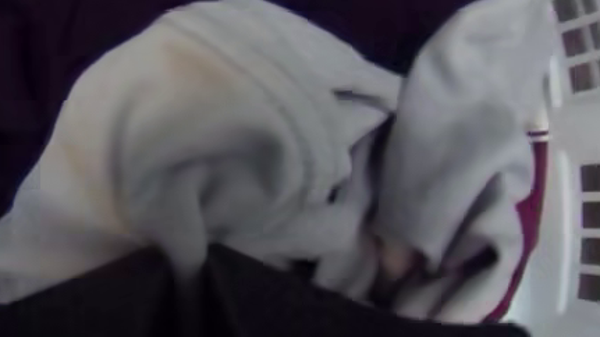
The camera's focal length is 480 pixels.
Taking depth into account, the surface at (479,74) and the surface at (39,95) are 13.5 cm apart.
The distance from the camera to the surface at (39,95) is 12.3 cm.
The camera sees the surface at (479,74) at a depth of 14.4 cm.
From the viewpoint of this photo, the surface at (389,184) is 14.1 cm away.
